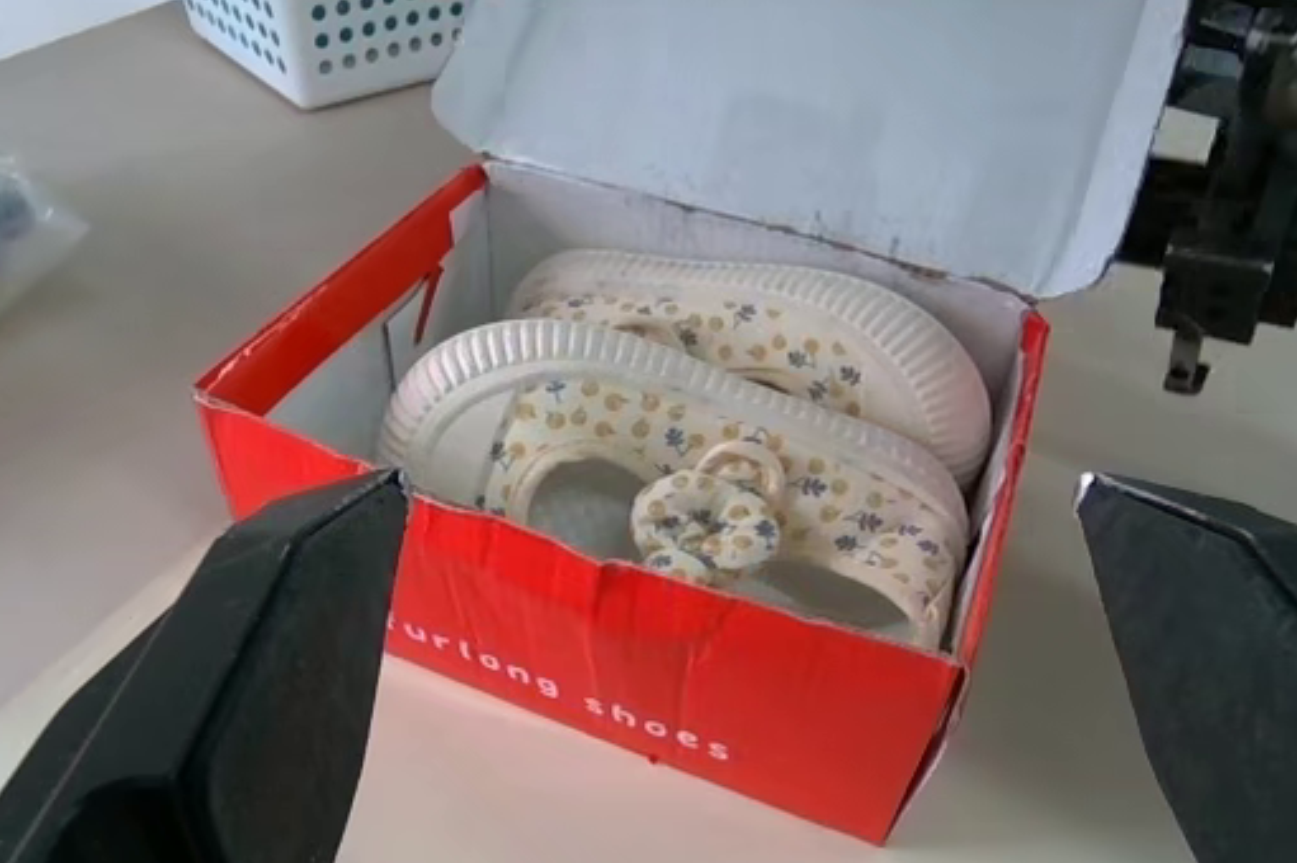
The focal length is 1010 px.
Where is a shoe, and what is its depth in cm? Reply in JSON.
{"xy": [828, 338], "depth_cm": 28.6}
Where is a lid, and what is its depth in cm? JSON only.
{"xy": [810, 67], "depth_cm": 31.4}
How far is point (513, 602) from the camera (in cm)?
23.7
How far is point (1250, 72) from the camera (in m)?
0.253
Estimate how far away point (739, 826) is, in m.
0.244
